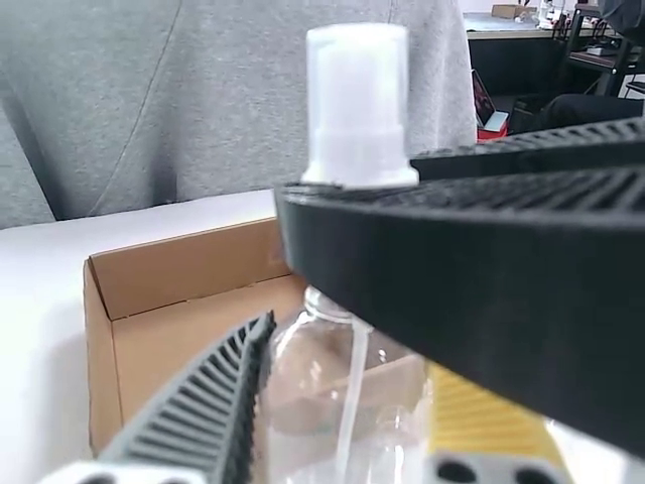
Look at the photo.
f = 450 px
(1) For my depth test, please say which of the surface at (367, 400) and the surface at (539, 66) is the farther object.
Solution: the surface at (539, 66)
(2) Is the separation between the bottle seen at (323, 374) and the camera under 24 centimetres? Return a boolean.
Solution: true
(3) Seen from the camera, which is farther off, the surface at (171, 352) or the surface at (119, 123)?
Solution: the surface at (119, 123)
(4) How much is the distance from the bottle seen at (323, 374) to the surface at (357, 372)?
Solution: approximately 0.8 centimetres
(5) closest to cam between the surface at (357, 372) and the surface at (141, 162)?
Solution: the surface at (357, 372)
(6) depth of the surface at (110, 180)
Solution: approximately 50.3 centimetres
